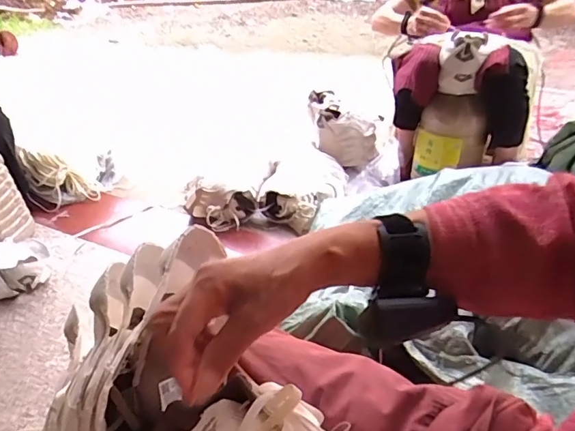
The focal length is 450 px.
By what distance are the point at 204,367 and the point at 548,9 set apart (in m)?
1.66

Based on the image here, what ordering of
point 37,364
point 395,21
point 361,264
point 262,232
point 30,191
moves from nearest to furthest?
point 361,264
point 37,364
point 262,232
point 30,191
point 395,21

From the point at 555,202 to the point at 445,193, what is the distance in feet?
2.26

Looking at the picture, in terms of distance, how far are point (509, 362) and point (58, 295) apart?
1.05 meters

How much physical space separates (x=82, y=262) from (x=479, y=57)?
1.29 metres

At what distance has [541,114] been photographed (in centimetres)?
218.9

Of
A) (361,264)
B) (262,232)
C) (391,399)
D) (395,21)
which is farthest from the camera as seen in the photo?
(395,21)

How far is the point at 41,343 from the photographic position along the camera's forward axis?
3.386 feet

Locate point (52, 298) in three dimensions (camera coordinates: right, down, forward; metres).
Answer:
(-0.629, 0.222, 1.159)

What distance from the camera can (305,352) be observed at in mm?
462

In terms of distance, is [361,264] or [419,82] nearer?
[361,264]

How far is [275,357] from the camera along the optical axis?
455 millimetres

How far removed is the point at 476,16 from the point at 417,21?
0.33 m

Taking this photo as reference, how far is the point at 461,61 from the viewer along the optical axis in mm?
1333

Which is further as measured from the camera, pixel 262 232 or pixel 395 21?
pixel 395 21

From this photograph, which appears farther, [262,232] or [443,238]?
[262,232]

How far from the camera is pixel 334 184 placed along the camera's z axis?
54.95 inches

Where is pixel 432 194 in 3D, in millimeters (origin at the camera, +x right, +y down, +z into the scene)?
(314, -47, 1012)

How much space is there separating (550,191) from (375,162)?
139.7cm

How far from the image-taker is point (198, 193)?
1306mm

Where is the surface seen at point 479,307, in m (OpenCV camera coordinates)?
(0.157, 0.075, 0.384)

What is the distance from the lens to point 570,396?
652mm

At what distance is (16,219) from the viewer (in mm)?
1332
